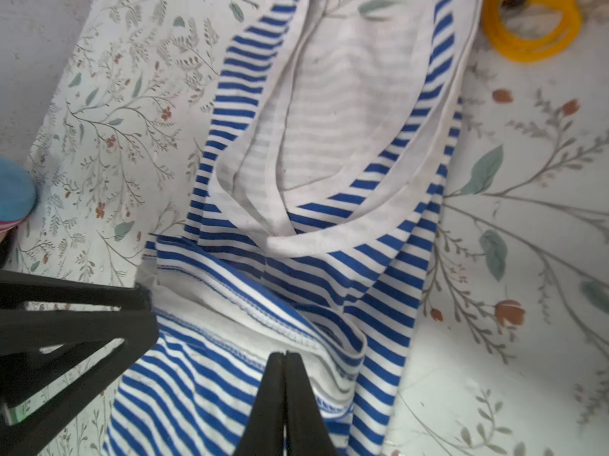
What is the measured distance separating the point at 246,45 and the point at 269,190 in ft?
0.384

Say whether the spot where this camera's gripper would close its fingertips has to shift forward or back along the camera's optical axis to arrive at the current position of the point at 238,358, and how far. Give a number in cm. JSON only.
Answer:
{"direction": "forward", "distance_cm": 5.5}

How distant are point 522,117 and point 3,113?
639mm

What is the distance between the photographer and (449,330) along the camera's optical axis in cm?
13.8

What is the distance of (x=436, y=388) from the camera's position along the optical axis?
0.136 meters

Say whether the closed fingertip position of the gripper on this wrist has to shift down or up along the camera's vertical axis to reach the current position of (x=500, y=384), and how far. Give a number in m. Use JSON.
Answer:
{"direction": "down", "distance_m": 0.020}

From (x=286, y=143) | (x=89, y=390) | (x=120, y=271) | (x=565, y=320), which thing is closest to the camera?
(x=89, y=390)

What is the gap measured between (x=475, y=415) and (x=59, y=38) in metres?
0.650

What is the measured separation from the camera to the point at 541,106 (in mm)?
136

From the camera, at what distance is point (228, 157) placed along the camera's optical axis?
0.611ft

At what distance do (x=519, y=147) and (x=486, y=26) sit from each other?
67mm

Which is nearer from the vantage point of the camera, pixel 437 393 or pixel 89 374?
pixel 89 374

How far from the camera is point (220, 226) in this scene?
186 millimetres

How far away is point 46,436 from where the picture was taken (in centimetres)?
9.2

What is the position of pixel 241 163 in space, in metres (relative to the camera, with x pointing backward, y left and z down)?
(-0.197, 0.050, -0.048)

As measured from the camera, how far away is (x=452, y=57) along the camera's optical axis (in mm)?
137

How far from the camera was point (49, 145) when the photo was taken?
335 millimetres

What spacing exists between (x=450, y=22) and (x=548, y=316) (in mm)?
146

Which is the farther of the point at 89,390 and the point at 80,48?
the point at 80,48

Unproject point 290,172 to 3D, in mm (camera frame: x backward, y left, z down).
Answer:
(-183, 11, -37)

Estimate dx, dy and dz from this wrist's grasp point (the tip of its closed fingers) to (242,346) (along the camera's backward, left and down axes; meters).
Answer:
(-0.046, 0.027, 0.014)

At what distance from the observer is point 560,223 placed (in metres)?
0.128

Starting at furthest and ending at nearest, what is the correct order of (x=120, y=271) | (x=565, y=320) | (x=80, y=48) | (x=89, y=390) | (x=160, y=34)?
(x=80, y=48) > (x=160, y=34) > (x=120, y=271) > (x=565, y=320) > (x=89, y=390)

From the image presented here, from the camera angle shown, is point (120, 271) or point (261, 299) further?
point (120, 271)

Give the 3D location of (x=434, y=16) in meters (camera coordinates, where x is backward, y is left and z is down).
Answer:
(-0.152, -0.075, -0.116)

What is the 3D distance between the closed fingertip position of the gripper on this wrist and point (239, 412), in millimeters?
88

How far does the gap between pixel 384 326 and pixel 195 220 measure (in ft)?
0.502
